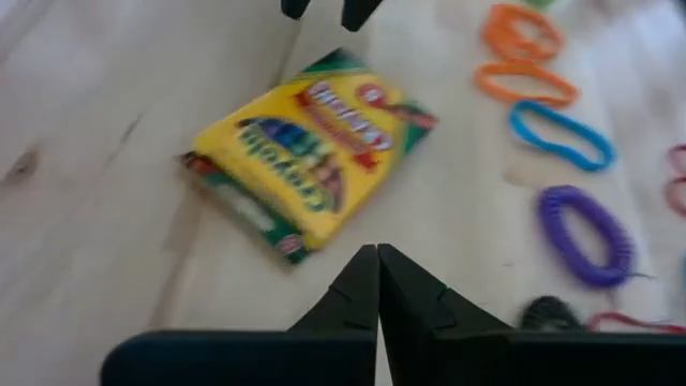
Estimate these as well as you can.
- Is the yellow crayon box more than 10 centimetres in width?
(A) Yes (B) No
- (B)
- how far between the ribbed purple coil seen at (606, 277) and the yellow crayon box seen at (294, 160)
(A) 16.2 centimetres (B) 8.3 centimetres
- (A)
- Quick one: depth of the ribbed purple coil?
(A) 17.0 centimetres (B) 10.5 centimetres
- (A)
